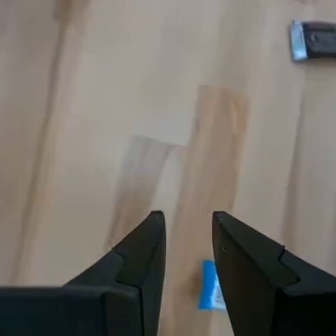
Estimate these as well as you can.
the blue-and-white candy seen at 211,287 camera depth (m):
0.213
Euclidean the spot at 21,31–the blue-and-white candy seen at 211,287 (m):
0.216
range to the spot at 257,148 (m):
0.234
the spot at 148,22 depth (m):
0.217
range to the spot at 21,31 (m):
0.196
